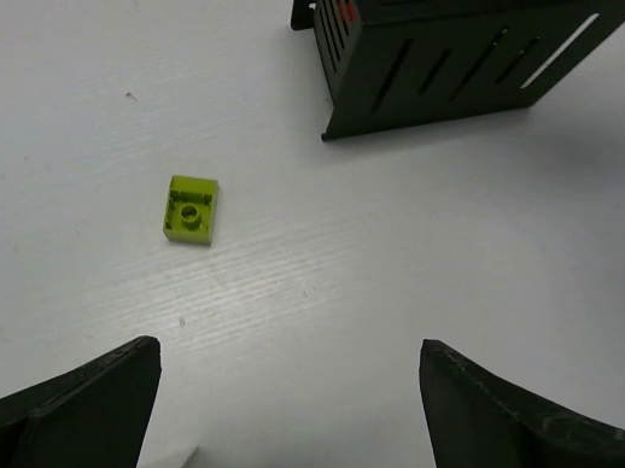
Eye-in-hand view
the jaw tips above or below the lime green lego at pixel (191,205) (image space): below
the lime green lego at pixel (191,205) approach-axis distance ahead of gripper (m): 0.17
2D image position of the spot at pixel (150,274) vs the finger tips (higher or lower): higher
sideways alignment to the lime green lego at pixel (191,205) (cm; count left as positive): 7
